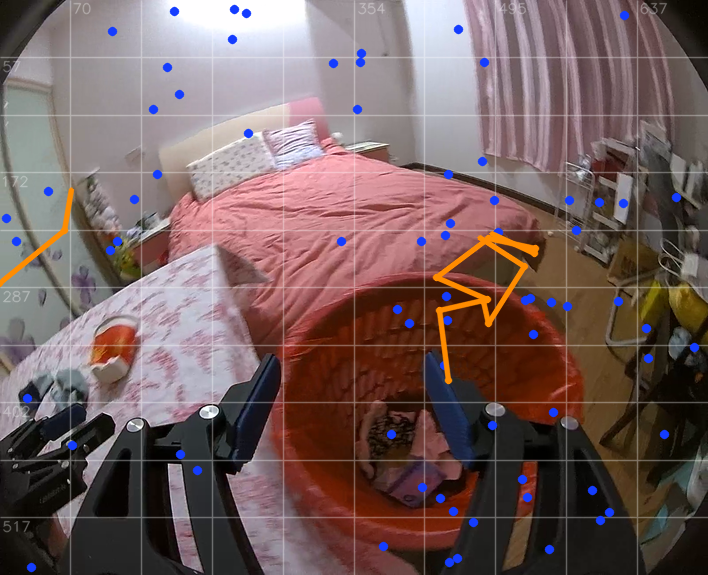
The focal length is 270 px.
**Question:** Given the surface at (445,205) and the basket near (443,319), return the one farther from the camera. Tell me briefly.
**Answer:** It's the surface at (445,205).

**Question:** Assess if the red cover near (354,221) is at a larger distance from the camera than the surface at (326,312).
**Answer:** Yes.

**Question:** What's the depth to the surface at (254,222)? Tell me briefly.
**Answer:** It's roughly 1.206 m from the lens.

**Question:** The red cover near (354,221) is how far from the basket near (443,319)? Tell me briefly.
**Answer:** Approximately 0.763 m.

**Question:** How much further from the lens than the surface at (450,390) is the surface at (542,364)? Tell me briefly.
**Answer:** Something like 0.119 m.

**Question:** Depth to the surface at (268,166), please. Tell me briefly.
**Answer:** 1.902 m, roughly.

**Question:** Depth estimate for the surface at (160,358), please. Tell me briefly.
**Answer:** About 0.251 m from the camera.

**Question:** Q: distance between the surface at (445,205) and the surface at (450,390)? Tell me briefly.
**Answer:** roughly 1.026 m

